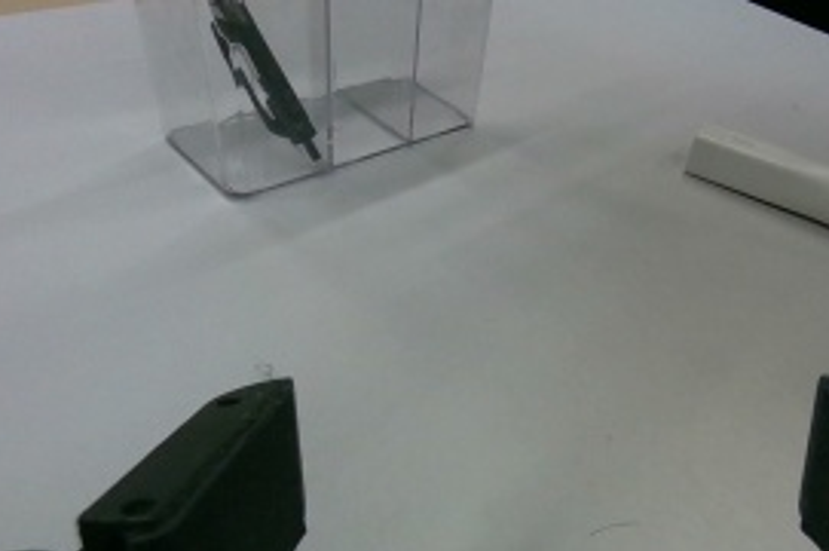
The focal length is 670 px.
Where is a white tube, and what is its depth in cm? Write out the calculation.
Location: (790, 182)
Edge pixels: (780, 205), (796, 156)
Size in pixels = sqrt((796 - 780)**2 + (205 - 156)**2) = 52 px
Real size ~ 2.2 cm
Depth = focal length * real size / size in pixels = 670 * 2.2 / 52 = 28.3 cm
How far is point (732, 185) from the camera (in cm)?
31.0
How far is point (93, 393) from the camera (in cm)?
18.1
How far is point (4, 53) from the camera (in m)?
0.300
